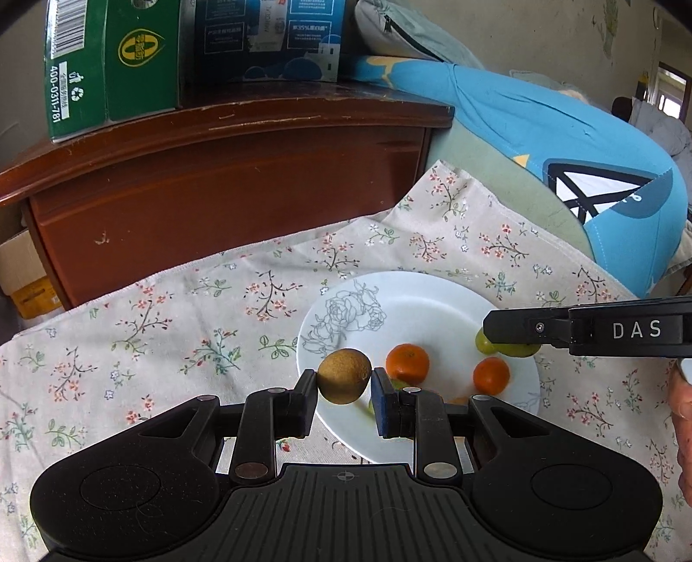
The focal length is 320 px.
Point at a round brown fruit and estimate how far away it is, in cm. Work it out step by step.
Position in the image: (345, 375)
Opposite edges: (333, 403), (352, 349)
Size in the image = sqrt((352 - 333)^2 + (403 - 349)^2) = 57 px
Actual size ≈ 2.6 cm
Depth = focal length * actual size / size in the image = 320 * 2.6 / 57 = 14.6 cm
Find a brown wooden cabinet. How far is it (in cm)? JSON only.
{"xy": [224, 182], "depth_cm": 26.5}
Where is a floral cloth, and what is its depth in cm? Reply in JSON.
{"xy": [173, 311], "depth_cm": 25.8}
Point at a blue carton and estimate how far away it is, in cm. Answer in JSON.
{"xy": [268, 39], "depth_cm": 35.6}
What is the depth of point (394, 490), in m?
0.06
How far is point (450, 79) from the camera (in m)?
0.32
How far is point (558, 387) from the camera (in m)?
0.24
